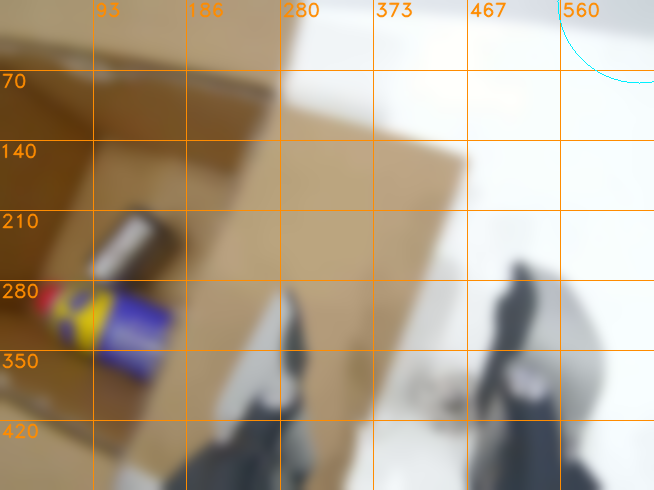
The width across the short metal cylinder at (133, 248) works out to 5.4cm.
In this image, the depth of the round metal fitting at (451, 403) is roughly 33.2cm.
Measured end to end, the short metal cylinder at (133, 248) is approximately 7.8cm.
